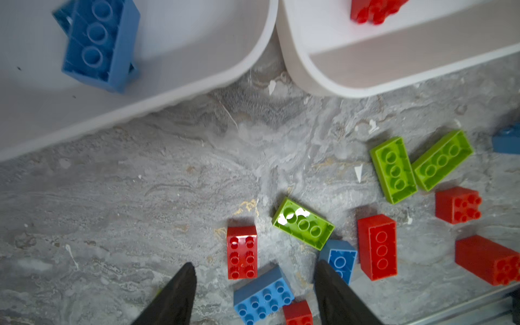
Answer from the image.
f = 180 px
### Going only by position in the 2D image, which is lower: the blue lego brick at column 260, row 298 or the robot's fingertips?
the blue lego brick at column 260, row 298

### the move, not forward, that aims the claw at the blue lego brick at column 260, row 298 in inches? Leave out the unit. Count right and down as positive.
(0.3, 4.9)

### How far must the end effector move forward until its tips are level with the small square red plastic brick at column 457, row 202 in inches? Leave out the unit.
4.0

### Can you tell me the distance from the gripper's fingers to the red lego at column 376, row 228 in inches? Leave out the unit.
6.7

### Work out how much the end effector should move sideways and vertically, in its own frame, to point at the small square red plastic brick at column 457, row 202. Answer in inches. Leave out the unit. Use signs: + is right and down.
(8.9, 1.4)

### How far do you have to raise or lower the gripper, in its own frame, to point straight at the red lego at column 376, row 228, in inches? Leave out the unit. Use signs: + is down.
2.3

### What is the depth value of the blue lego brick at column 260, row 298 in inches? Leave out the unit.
7.9

